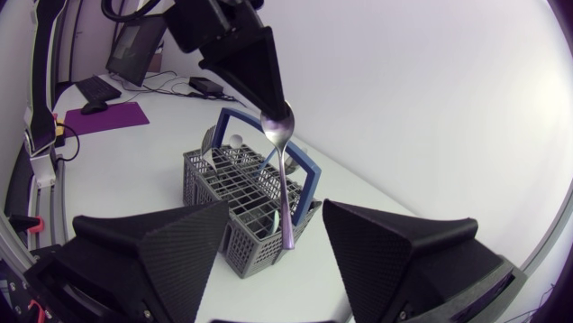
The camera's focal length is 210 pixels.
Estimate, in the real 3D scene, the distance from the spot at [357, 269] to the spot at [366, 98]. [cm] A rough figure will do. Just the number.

74

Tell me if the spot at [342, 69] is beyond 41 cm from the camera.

yes

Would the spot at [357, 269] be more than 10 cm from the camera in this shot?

no

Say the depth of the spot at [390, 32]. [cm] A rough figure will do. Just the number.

57

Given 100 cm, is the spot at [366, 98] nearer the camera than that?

yes

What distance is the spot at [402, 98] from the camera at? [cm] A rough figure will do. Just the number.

63

